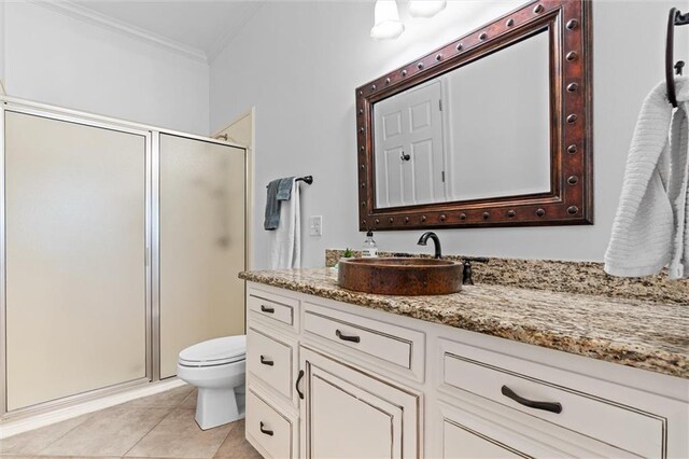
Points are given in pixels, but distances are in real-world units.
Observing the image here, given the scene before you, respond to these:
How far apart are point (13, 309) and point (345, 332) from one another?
78.6 inches

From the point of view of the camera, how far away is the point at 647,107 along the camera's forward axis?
610mm

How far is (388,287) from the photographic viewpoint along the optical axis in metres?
0.99

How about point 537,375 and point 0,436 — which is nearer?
point 537,375

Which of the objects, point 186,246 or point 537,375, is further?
point 186,246

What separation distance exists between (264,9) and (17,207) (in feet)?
6.58

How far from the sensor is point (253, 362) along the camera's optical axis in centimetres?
155

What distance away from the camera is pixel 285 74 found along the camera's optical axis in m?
2.34

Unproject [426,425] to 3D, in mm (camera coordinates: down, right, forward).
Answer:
(456, 192, 827)

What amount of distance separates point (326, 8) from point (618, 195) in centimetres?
176

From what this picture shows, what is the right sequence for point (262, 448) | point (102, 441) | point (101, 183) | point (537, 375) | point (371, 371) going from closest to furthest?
point (537, 375) < point (371, 371) < point (262, 448) < point (102, 441) < point (101, 183)

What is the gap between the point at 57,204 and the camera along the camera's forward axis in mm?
2070

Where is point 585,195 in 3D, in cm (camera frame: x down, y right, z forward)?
(-10, 69, 102)

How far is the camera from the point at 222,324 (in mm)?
2688

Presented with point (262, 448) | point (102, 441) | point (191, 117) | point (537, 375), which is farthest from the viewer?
point (191, 117)

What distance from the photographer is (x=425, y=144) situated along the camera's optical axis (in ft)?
4.79

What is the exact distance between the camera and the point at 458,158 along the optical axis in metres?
1.34

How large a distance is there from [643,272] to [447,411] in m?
0.47

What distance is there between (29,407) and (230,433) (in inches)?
45.0

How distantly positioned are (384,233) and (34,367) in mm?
2076

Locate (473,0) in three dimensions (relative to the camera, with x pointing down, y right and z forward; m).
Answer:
(-0.84, 0.47, 1.30)

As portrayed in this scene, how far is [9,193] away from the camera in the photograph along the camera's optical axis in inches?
75.7
